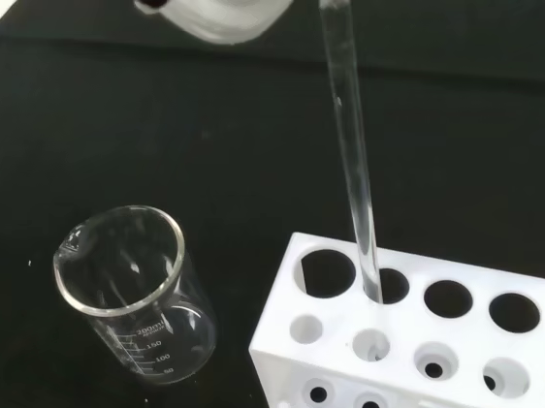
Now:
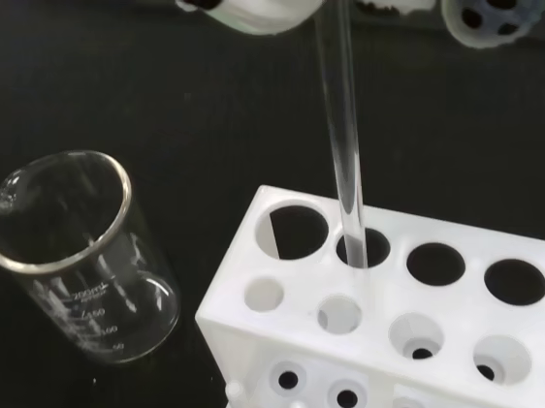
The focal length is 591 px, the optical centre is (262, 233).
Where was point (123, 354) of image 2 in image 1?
[172, 376]
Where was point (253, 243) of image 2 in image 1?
[293, 285]
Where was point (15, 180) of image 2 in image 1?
[77, 233]
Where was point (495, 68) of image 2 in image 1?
[482, 104]
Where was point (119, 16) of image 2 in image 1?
[134, 57]
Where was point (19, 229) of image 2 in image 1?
[83, 273]
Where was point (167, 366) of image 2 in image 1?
[210, 386]
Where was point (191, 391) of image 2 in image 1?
[233, 407]
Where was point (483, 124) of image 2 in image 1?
[474, 157]
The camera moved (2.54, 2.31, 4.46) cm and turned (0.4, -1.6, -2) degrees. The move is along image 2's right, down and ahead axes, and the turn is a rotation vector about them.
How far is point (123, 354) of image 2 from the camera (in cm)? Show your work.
Same point in image 1: (172, 376)
Lens distortion: small
Corrected for the turn = (172, 376) rotated by (-0.4, 1.6, 2) degrees = (184, 377)
Disparity in x = 184 - 123 = 61 px
Pixels from centre = 184 - 262 = -78 px
Depth = (focal length * move right - pixels from centre * move ahead) / disparity = (591 * 2.54 - (-78) * 4.46) / 61 = (1501.14 - (-347.88)) / 61 = 1849.02 / 61 = 30.3 cm
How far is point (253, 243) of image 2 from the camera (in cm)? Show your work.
Same point in image 1: (293, 285)
Lens distortion: small
Corrected for the turn = (293, 285) rotated by (-0.4, 1.6, 2) degrees = (308, 291)
Disparity in x = 308 - 253 = 55 px
Pixels from centre = 308 - 262 = 46 px
Depth = (focal length * move right - pixels from centre * move ahead) / disparity = (591 * 2.54 - 46 * 4.46) / 55 = (1501.14 - 205.16) / 55 = 1295.98 / 55 = 23.6 cm
